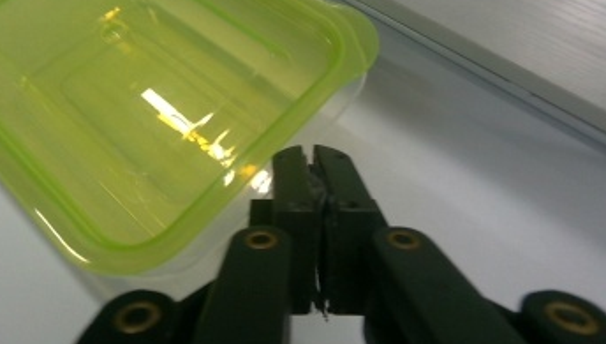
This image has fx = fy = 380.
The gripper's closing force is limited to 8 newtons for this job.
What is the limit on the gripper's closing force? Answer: The closing force is limited to 8 newtons.
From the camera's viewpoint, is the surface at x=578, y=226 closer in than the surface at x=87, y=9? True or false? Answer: True
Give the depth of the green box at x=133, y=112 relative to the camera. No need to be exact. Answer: 171 millimeters
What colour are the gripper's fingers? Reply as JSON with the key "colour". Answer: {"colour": "black"}
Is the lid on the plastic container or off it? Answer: On the container
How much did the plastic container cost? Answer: Can't tell from the photo
